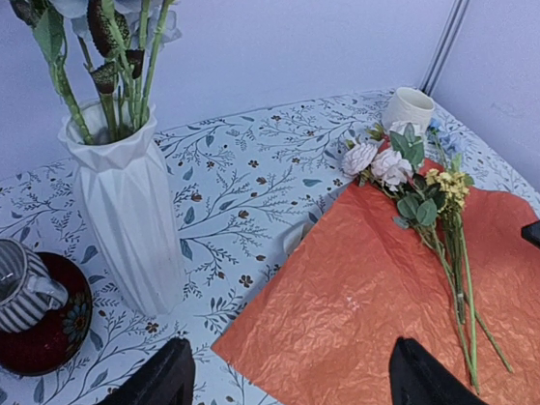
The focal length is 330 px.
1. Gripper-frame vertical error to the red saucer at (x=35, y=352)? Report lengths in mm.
It's 184 mm down in the gripper's frame.
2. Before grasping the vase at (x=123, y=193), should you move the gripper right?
no
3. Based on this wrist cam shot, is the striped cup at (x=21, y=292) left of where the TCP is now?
yes
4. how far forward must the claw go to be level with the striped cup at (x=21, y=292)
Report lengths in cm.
10.8 cm more.
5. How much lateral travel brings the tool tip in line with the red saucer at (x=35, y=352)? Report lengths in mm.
I'd say 281 mm left.
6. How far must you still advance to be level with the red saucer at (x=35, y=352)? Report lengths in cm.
Around 9.0 cm to go.
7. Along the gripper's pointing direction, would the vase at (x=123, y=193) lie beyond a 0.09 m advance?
yes
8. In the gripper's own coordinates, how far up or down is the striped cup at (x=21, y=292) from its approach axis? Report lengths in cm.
Shift 10.7 cm down.
